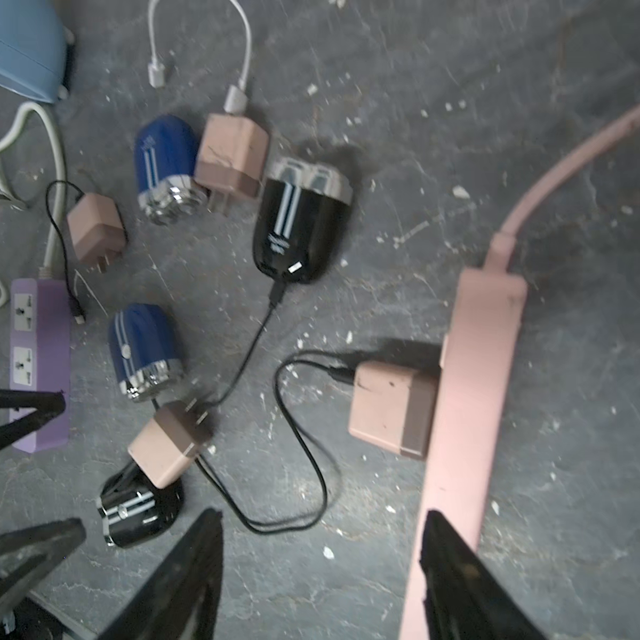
the pinkish-beige adapter plug at pixel <93, 218> depth estimate = 12.1 inches.
required jaw opening for the pinkish-beige adapter plug at pixel <93, 218> = 1.8 inches.
distance between the plugged black shaver at pixel <306, 194> and the power strip at pixel <40, 310> = 11.7 inches.
closest between the power strip and the plugged black shaver at pixel <306, 194> = The plugged black shaver.
the plugged black shaver at pixel <306, 194> measured width = 2.0 inches.
